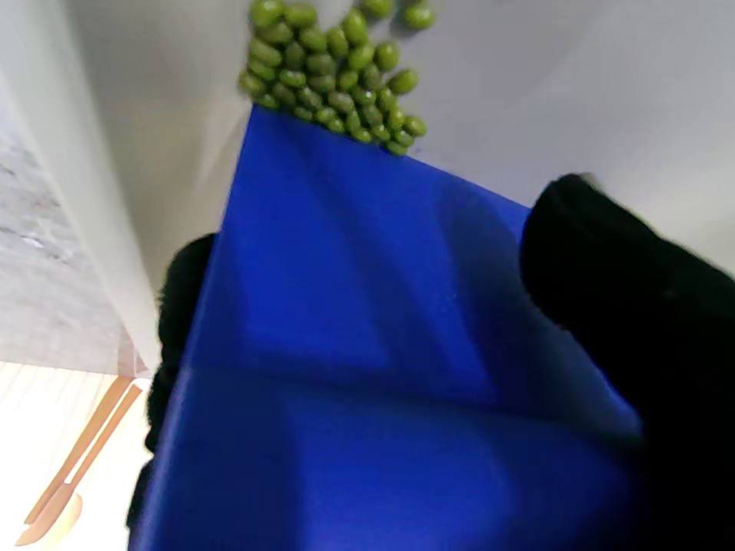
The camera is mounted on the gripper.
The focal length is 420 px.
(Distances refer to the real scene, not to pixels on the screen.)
Between the spot at column 158, row 284 and the spot at column 117, row 519, the distance is 13.8 in.
In camera coordinates, the spot at column 158, row 284 has a depth of 4.4 in.
Looking at the spot at column 543, row 53 and the spot at column 40, row 437, what sits nearer the lens is the spot at column 543, row 53.
As for the spot at column 592, row 46 and the spot at column 421, row 150, the farther away is the spot at column 421, row 150.
The real-world distance between the spot at column 40, row 437 and the spot at column 592, row 46 is approximately 18.4 in.
The camera is separated from the spot at column 117, row 519 by 14.1 in.
The spot at column 671, row 92 lies at roughly 3.5 in from the camera.
The vector from the spot at column 421, row 150 to the spot at column 671, row 92 has a length of 2.3 in.
